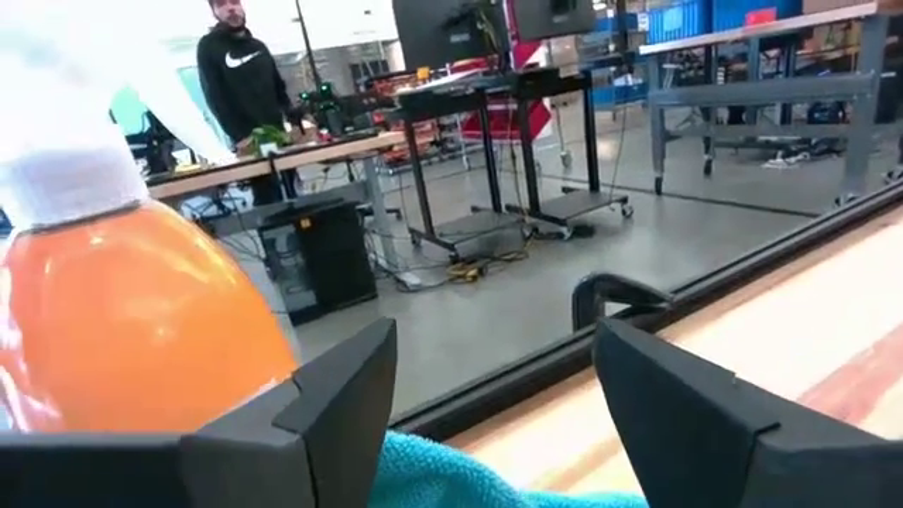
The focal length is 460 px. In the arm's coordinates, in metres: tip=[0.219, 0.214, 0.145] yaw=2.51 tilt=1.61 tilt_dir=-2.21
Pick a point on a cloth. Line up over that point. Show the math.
Cloth: at (466, 484)
Spot straight below the gripper: below the picture
Offset right in the picture ≈ -0.014 m
Offset up in the picture ≈ 0.018 m
Picture right, in the arm's axes = (cos(yaw), sin(yaw)) = (cos(2.51), sin(2.51)) = (-0.807, 0.590)
Picture up, in the arm's axes = (-sin(yaw), cos(yaw)) = (-0.590, -0.807)
Move = offset right × picture right + offset up × picture up = -0.014 × (-0.807, 0.590) + 0.018 × (-0.590, -0.807) = (0.001, -0.023) m
Target = tip + move = (0.219, 0.214) + (0.001, -0.023) = (0.220, 0.191) m
Length of the move = √(0.001² + (-0.023)²) = 0.023 m
Lined up before the move (within 0.02 m)? 0.023 ≥ 0.02, so no
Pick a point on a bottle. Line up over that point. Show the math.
Bottle: at (129, 325)
Spot straight below the gripper: below the picture
Offset right in the picture ≈ -0.098 m
Offset up in the picture ≈ 0.012 m
Picture right, in the arm's axes = (cos(yaw), sin(yaw)) = (cos(2.51), sin(2.51)) = (-0.807, 0.590)
Picture up, in the arm's axes = (-sin(yaw), cos(yaw)) = (-0.590, -0.807)
Move = offset right × picture right + offset up × picture up = -0.098 × (-0.807, 0.590) + 0.012 × (-0.590, -0.807) = (0.072, -0.068) m
Target = tip + move = (0.219, 0.214) + (0.072, -0.068) = (0.291, 0.146) m
Length of the move = √(0.072² + (-0.068)²) = 0.099 m
Lined up before the move (within 0.02 m)? 0.099 ≥ 0.02, so no
